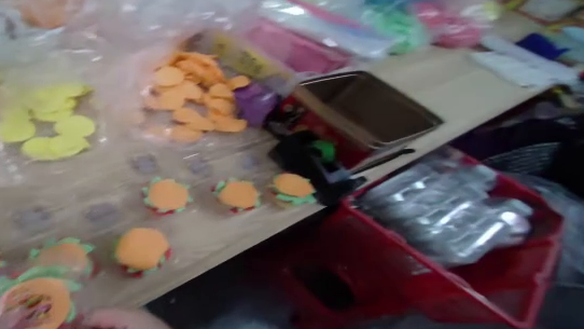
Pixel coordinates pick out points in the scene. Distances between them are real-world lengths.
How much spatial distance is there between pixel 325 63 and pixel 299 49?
0.073m

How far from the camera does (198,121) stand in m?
0.593

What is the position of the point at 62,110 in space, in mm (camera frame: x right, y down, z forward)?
(-364, -118, 471)

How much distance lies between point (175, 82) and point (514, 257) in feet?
2.727

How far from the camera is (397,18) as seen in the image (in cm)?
127.4

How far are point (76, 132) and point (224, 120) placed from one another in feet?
0.853

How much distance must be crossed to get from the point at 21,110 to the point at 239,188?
36.7cm

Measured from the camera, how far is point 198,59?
25.30 inches

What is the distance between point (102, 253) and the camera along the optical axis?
13.61 inches

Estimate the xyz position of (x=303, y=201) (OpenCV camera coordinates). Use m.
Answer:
(0.014, 0.073, 0.539)

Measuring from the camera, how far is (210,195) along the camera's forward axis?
47.9cm

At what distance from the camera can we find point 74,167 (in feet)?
1.360

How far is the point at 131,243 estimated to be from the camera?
356 millimetres

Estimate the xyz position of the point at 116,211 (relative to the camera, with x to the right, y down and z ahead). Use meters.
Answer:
(-0.220, 0.082, 0.394)

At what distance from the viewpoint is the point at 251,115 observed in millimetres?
657

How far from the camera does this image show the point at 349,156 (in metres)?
0.620

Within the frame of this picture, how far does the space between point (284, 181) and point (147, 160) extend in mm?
215

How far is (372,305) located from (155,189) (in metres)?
0.712
